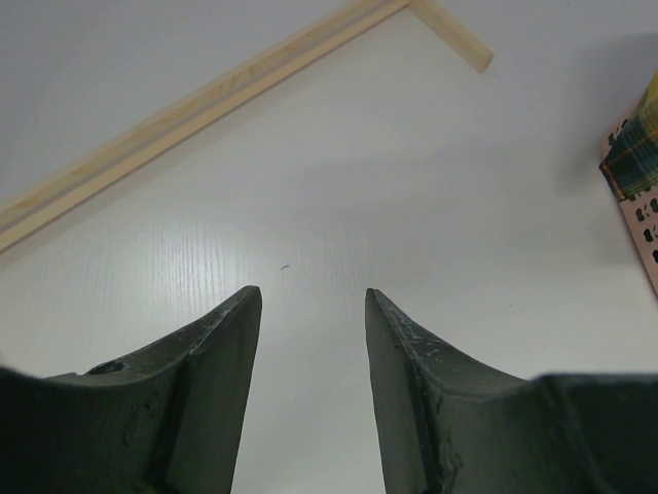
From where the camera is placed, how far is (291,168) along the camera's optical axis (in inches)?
16.54

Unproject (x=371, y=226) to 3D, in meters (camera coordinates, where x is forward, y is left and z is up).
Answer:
(0.404, -0.044, 0.023)

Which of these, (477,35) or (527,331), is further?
(477,35)

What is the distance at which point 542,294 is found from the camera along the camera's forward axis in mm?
391

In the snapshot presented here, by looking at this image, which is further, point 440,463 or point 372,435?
point 372,435

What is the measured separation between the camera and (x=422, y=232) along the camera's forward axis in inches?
15.95

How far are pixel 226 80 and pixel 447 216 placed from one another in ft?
0.86

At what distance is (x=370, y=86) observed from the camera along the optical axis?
46.1 centimetres

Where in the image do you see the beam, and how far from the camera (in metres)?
[207, 103], 0.412 metres

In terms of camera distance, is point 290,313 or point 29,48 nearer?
point 290,313

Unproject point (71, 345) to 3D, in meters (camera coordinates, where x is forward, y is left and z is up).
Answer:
(0.351, 0.226, -0.084)

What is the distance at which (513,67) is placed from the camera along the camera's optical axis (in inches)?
19.07

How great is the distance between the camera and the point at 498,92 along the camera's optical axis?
47.1cm

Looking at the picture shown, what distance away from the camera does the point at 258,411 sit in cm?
34.3

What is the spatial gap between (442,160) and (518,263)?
0.13 m

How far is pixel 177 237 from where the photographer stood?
388 mm

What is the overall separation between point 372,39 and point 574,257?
0.34 metres

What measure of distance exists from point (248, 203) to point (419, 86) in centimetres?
24.3
